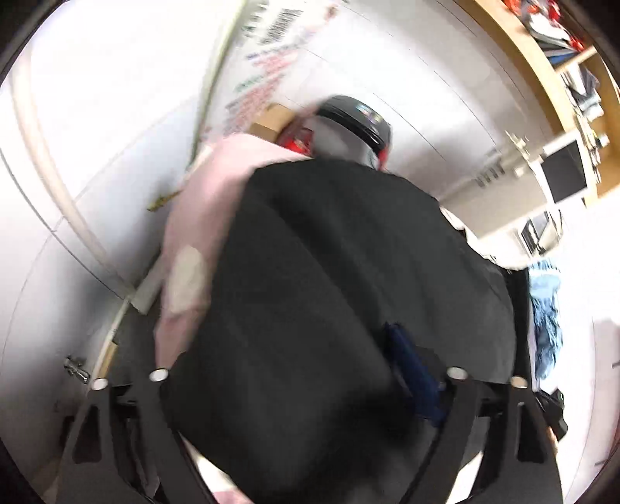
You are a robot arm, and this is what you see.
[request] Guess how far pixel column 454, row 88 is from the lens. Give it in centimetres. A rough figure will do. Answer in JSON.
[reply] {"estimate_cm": 74}
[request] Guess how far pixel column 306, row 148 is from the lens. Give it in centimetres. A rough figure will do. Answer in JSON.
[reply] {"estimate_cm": 108}
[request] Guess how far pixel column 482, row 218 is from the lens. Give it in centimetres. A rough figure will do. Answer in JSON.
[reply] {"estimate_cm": 74}
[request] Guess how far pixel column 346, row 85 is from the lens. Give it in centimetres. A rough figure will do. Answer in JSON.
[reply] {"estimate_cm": 97}
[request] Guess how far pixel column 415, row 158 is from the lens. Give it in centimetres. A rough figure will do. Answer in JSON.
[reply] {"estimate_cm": 119}
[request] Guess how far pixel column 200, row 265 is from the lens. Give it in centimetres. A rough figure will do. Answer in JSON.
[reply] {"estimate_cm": 21}
